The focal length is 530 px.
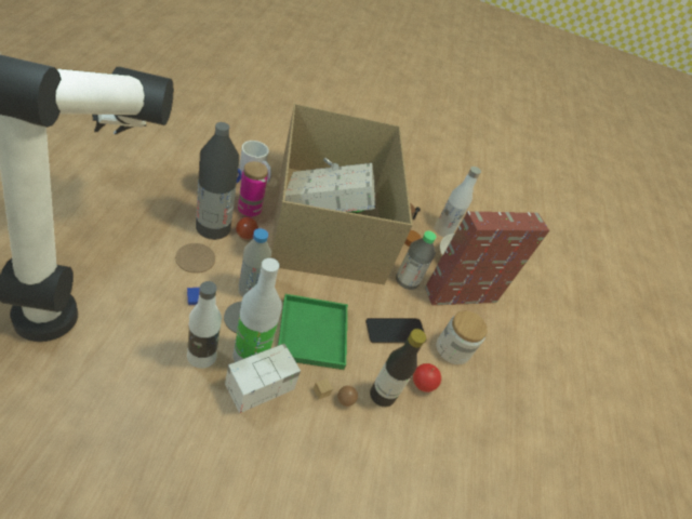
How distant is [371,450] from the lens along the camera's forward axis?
1.073m

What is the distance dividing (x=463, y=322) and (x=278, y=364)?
434 mm

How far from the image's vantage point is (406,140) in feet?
6.104

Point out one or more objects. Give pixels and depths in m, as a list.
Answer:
- bottle [258,315]: 0.986 m
- phone [391,329]: 1.280 m
- jar [462,337]: 1.197 m

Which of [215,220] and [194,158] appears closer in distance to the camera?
[215,220]

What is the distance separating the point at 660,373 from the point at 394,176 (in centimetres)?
87.6

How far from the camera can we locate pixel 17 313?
1046 millimetres

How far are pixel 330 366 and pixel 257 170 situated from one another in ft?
1.711

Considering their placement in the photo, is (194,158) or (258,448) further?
(194,158)

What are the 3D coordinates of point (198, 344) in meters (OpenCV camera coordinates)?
(-0.287, 0.165, 1.037)

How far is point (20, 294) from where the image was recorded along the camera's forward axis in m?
0.969

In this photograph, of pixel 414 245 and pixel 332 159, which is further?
pixel 332 159

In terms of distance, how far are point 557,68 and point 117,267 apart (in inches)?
90.51

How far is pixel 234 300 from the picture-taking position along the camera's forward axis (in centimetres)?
123.5

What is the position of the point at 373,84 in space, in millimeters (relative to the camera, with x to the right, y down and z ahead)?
(107, -675, 2063)

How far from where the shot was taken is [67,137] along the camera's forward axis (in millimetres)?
1457

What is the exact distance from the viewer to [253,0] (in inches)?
90.39

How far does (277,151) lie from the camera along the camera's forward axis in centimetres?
164.0
